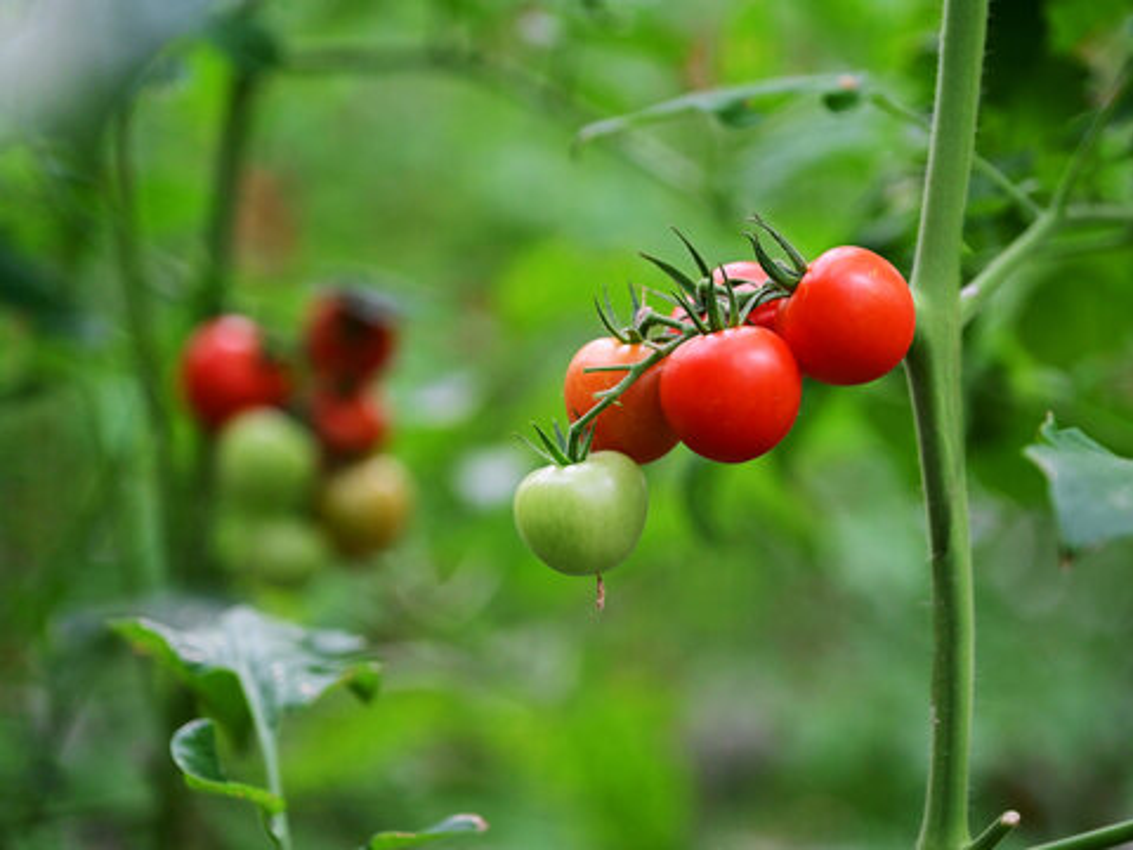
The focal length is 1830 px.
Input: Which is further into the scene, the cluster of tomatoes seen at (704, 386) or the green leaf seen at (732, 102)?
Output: The green leaf.
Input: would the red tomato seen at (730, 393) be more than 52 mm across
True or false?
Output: False.
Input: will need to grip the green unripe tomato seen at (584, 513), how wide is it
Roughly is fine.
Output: Around 28 mm.
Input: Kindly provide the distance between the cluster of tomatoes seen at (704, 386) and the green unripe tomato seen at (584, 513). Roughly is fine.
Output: Around 37 mm.
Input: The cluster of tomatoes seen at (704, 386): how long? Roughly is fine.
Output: Around 97 mm.
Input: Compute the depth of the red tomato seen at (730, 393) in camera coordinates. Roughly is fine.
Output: Around 378 mm.
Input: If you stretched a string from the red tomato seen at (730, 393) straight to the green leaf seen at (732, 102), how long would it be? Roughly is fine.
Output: Around 157 mm.
